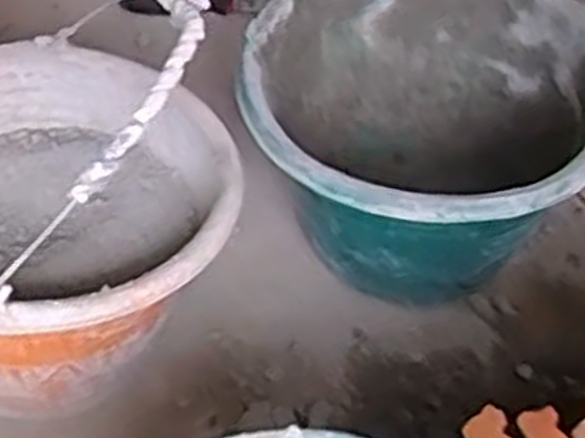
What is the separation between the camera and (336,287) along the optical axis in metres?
0.794

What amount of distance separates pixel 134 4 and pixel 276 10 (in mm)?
285

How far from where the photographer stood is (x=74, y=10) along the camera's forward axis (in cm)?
103.1

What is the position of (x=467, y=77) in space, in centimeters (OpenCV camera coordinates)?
(14.9, -12.1, 85.3)

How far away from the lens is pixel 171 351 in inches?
29.42

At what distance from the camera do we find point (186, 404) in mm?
716

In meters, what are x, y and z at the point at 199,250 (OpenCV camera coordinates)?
(-0.055, 0.018, 0.596)

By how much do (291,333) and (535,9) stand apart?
0.319m

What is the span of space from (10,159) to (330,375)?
27.7 cm

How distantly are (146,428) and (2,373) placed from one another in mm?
115

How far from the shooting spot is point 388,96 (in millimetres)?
856

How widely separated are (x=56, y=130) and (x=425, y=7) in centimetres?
32.0

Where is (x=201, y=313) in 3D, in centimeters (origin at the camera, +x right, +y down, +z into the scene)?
(-6.9, 7.1, 77.5)

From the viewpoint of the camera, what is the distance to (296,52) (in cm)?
79.0

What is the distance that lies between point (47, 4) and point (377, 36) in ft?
1.265

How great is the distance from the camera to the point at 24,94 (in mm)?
725

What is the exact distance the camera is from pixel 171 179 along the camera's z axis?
0.705 meters

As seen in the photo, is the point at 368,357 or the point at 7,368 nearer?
the point at 7,368

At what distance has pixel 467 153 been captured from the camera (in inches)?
34.24
